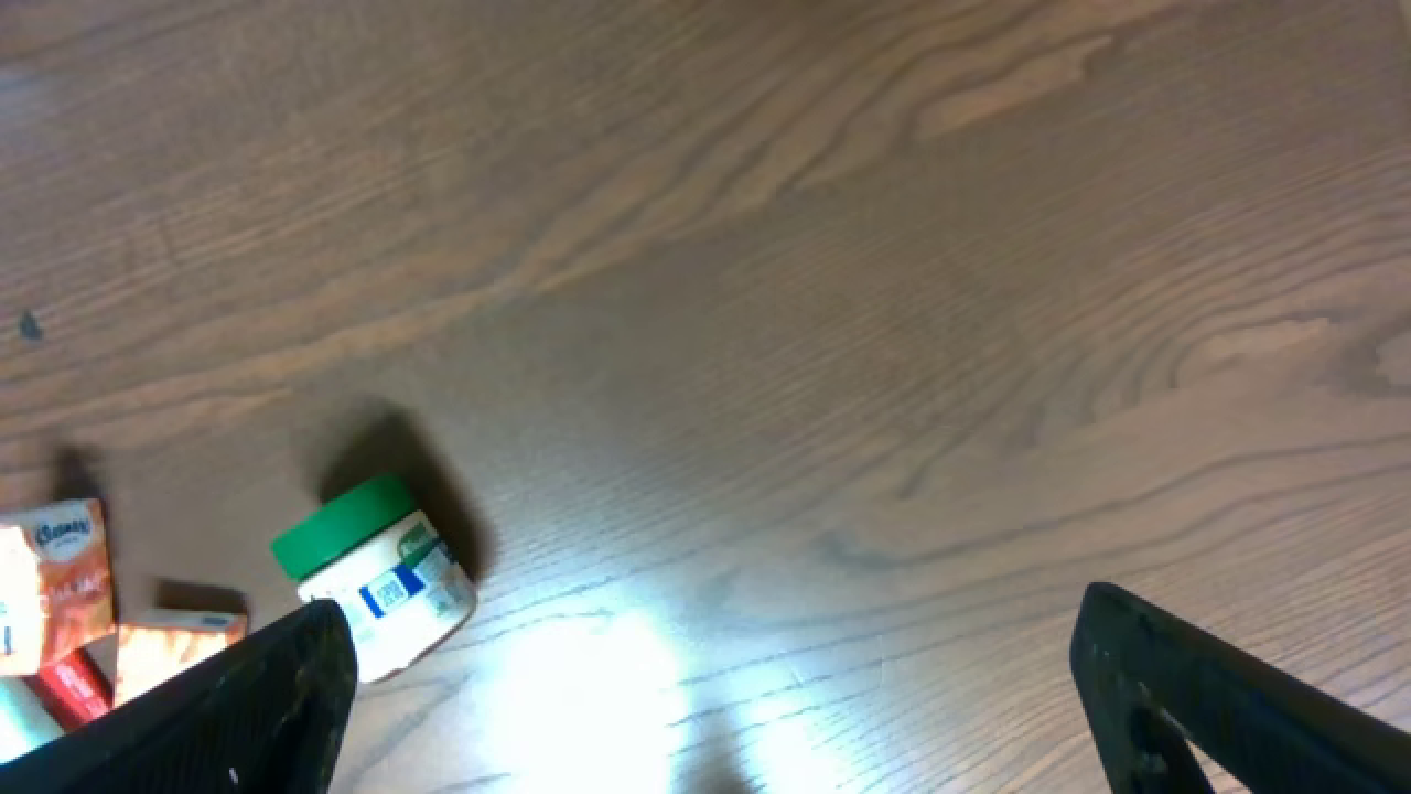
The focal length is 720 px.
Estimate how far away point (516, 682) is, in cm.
39.9
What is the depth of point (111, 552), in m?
0.386
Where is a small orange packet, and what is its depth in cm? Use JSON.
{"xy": [56, 576], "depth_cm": 34.9}
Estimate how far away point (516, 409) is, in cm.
38.8
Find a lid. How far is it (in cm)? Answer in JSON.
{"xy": [375, 506], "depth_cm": 34.1}
